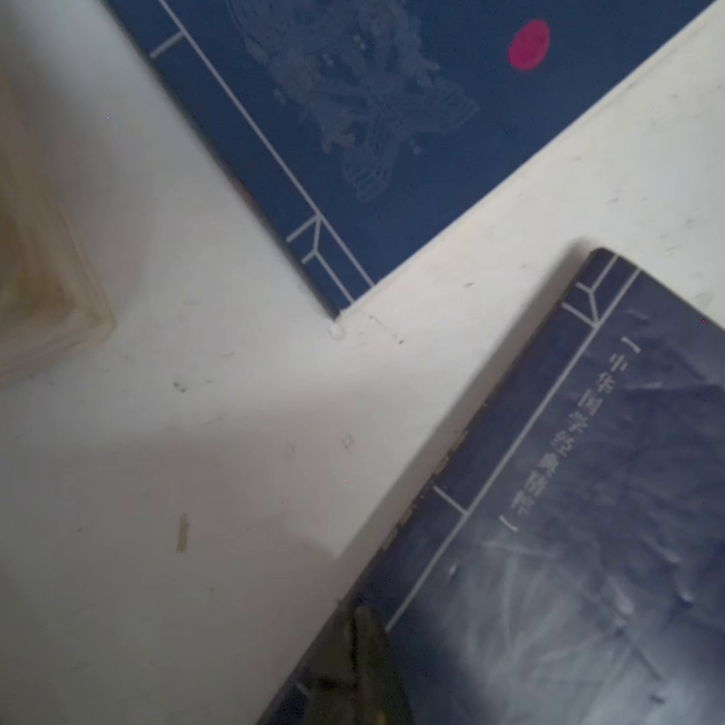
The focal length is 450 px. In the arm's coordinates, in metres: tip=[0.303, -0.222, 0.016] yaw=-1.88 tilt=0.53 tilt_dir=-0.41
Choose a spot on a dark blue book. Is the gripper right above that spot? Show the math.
Dark blue book: pixel (613, 585)
Where the gripper would land: (347, 603)
Gap right in the picture ≈ 0.057 m
Gap up in the picture ≈ 0.008 m
Picture right, in the arm's axes = (cos(yaw), sin(yaw)) = (cos(-1.88), sin(-1.88)) = (-0.304, -0.953)
Picture up, in the arm's axes = (-sin(yaw), cos(yaw)) = (0.953, -0.304)
Move = gap right · picture right + gap up · picture up = 0.057 · (-0.304, -0.953) + 0.008 · (0.953, -0.304) = (-0.010, -0.057) m
New position = tip + move = (0.303, -0.222) + (-0.010, -0.057) = (0.293, -0.279) m
Length of the move = √((-0.010)² + (-0.057)²) = 0.058 m
Lined up (within 0.02 m)? 0.058 ≥ 0.02, so no
